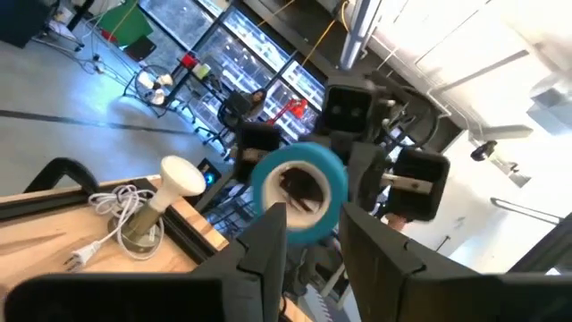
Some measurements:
What about the blue tape roll, within 2 centimetres of the jaw tips? Return a boolean.
Answer: false
